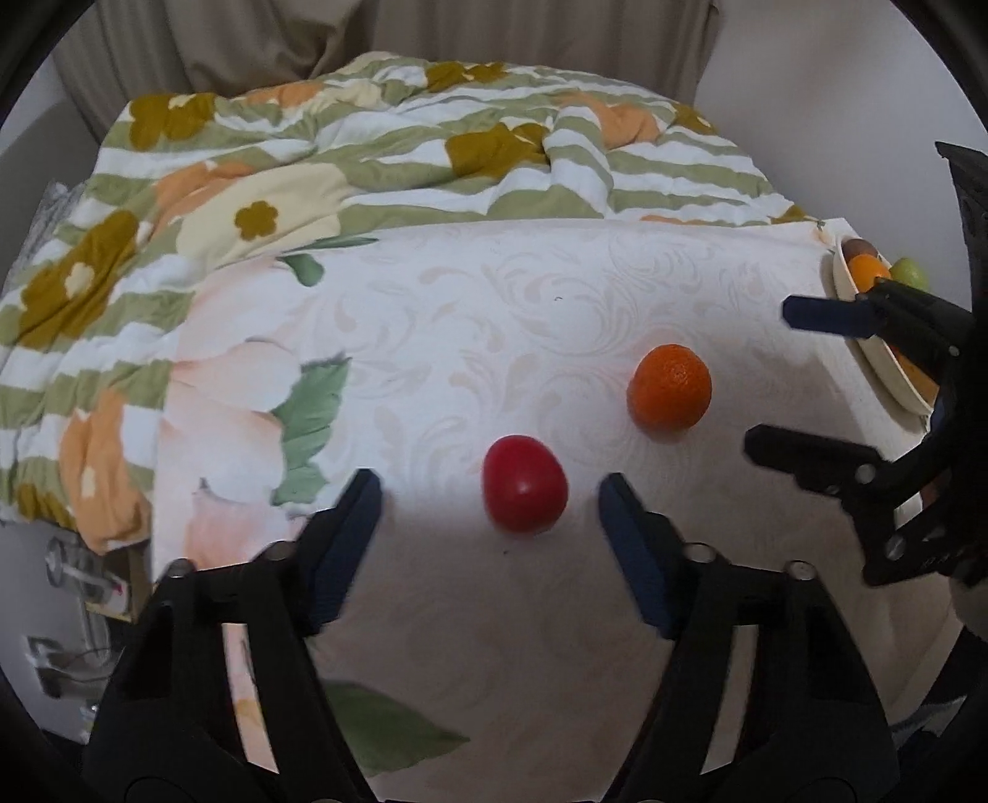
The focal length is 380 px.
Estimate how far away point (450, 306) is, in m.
0.179
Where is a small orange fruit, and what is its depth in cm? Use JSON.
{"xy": [670, 388], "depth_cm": 13.5}
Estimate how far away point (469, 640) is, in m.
0.113
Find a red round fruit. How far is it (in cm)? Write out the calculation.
Location: (526, 489)
Opposite edges: (525, 435), (525, 534)
Size in the image = 534 - 435 = 99 px
True size ≈ 3.4 cm
Depth = focal length * true size / size in the image = 380 * 3.4 / 99 = 13.1 cm
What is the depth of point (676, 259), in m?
0.211
